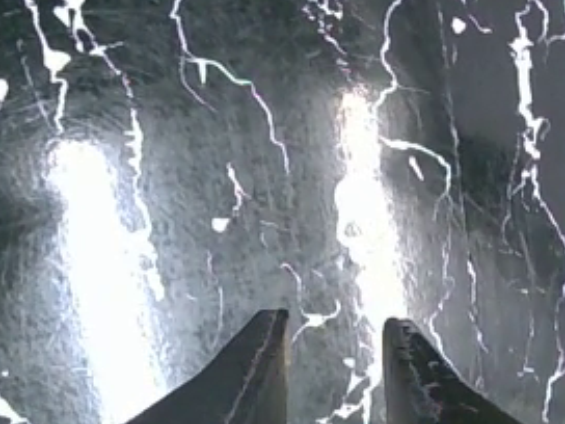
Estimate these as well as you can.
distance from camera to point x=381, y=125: 337 mm
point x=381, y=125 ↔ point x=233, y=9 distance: 78 mm
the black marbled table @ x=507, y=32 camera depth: 360 mm
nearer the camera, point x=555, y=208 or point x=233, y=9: Point x=233, y=9
